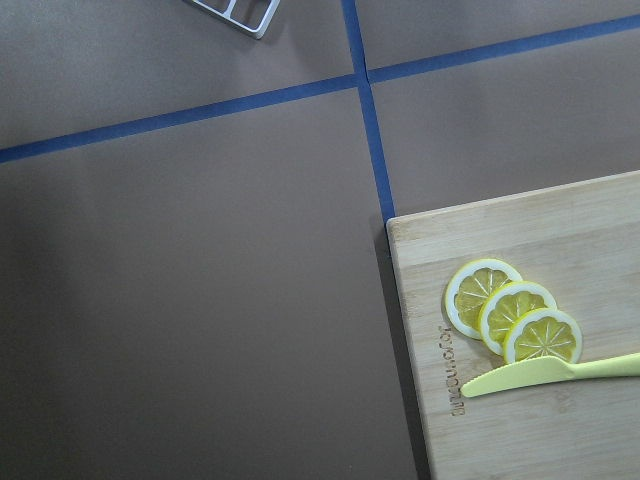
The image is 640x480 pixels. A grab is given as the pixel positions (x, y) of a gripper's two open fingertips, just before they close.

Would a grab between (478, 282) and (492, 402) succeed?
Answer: No

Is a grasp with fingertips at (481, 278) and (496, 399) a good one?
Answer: No

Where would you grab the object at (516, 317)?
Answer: [[525, 269], [548, 389]]

